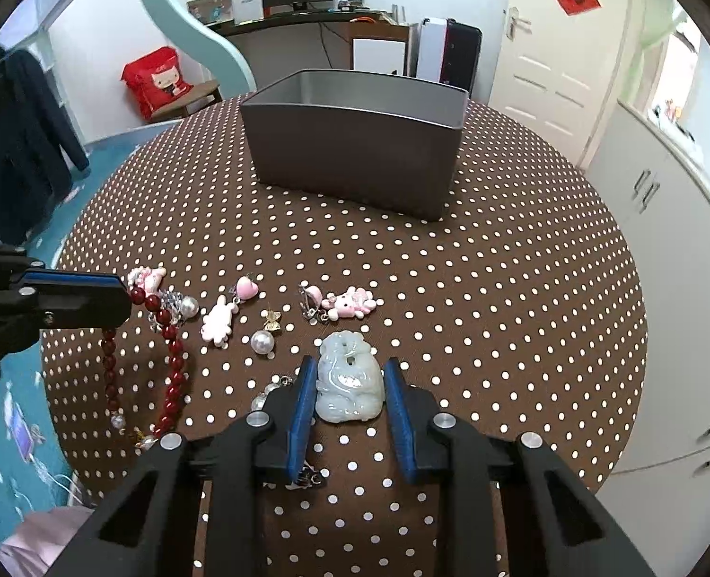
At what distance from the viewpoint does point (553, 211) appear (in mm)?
198

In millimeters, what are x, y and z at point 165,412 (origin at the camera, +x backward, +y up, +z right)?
(-109, -60, -91)

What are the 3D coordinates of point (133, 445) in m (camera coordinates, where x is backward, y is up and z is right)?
(-0.101, -0.080, -0.114)

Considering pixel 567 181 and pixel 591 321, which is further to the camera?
pixel 567 181

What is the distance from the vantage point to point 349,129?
14.9 cm

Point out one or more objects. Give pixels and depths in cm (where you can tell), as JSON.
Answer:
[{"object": "red bead bracelet", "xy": [172, 359]}, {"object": "pale jade pendant", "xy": [347, 385], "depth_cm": 11.5}, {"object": "grey box", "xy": [355, 160], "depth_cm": 16.6}, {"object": "pearl", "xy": [262, 342], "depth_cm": 12.8}, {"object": "dotted worktop", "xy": [515, 292], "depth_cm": 15.3}]

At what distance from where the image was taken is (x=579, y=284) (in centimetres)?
15.7

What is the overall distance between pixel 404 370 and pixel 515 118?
7.154 ft

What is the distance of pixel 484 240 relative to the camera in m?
0.176

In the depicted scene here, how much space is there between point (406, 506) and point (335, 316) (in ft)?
0.311

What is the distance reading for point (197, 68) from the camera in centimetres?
129.9

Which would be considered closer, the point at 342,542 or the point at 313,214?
the point at 342,542

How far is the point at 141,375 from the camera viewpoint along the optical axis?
0.403 ft

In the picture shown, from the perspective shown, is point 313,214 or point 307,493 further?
point 313,214

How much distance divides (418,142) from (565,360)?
0.145 m

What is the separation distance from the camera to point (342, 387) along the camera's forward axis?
11.5 centimetres

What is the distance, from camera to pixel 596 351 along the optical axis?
0.129m

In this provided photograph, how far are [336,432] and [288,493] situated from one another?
35 mm
